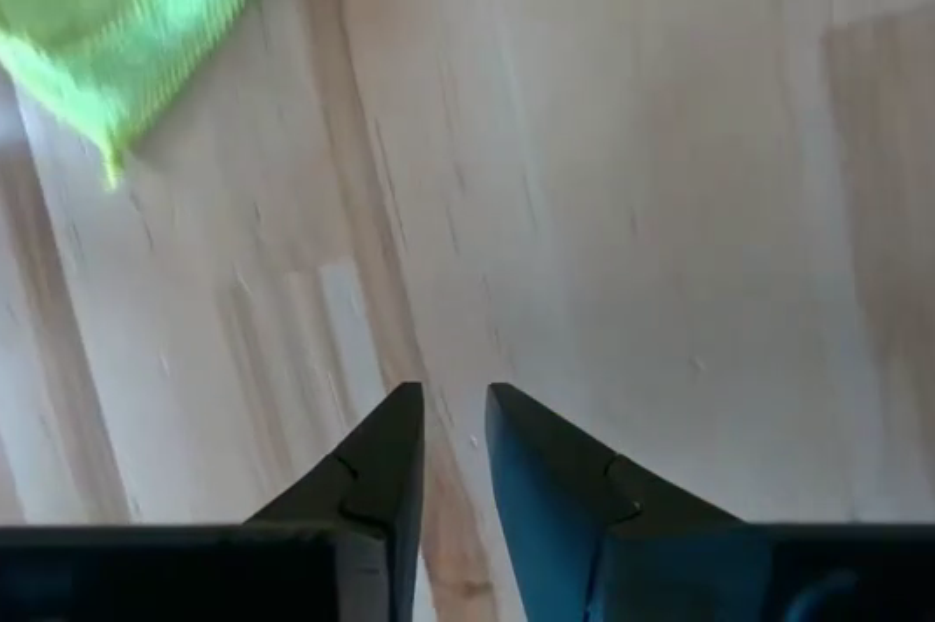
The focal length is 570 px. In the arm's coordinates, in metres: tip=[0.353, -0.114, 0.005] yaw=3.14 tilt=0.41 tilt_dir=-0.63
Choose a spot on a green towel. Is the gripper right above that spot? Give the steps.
Green towel: at (102, 51)
Going straight down, the gripper lands at: (479, 394)
Offset right in the picture ≈ -0.088 m
Offset up in the picture ≈ 0.078 m
Picture right, in the arm's axes = (cos(yaw), sin(yaw)) = (cos(3.14), sin(3.14)) = (-1.000, 0.002)
Picture up, in the arm's axes = (-sin(yaw), cos(yaw)) = (-0.002, -1.000)
Move = offset right · picture right + offset up · picture up = -0.088 · (-1.000, 0.002) + 0.078 · (-0.002, -1.000) = (0.088, -0.078) m
Goal = tip + move = (0.353, -0.114) + (0.088, -0.078) = (0.441, -0.192) m
Distance to move = √(0.088² + (-0.078)²) = 0.118 m
Lined up (within 0.02 m)? 0.118 ≥ 0.02, so no
